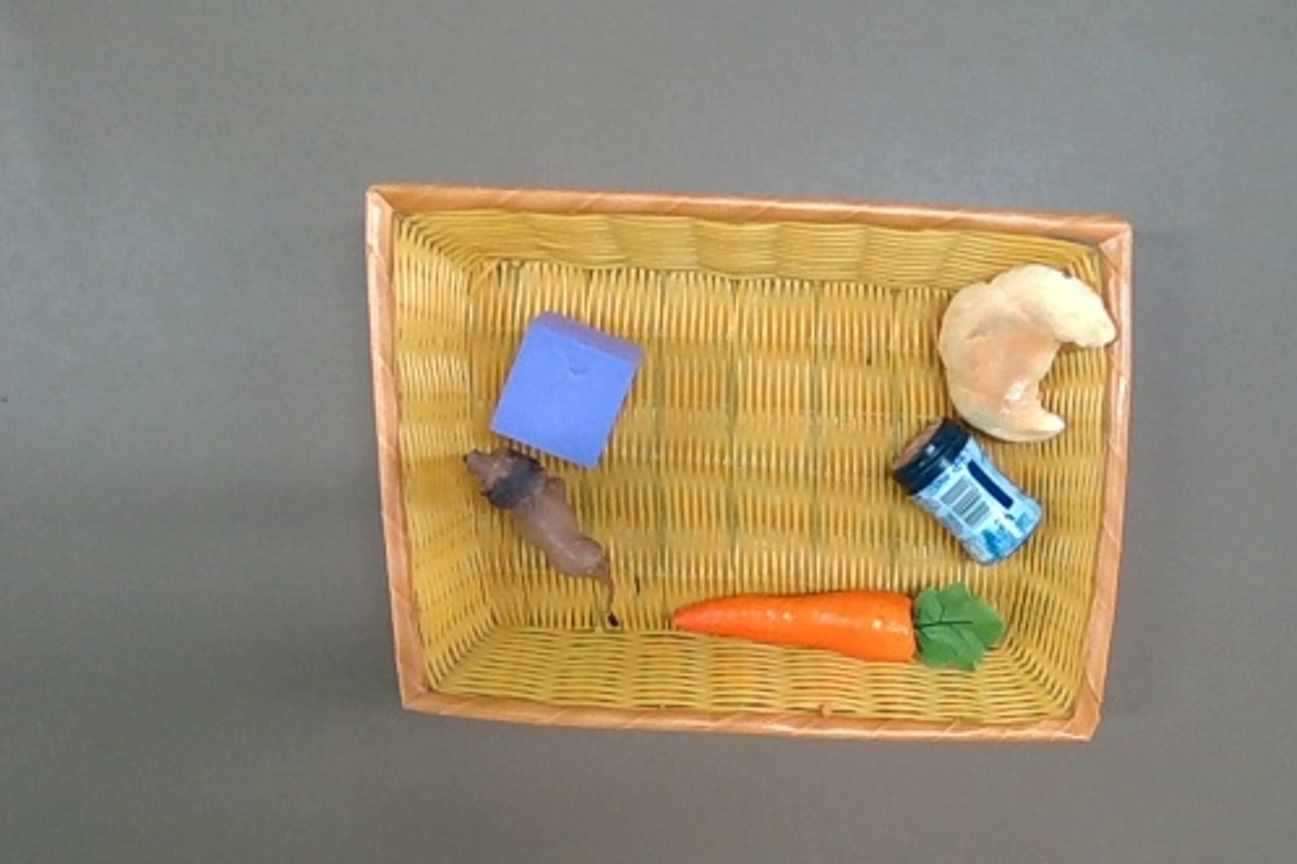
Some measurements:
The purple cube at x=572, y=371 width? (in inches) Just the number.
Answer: 2.4
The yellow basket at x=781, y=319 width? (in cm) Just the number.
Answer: 39.3
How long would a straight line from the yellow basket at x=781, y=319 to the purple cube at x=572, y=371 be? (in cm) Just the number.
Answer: 12.7
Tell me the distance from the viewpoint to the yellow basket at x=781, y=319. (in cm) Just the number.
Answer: 57.6
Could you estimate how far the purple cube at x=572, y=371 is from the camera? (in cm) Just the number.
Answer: 52.3
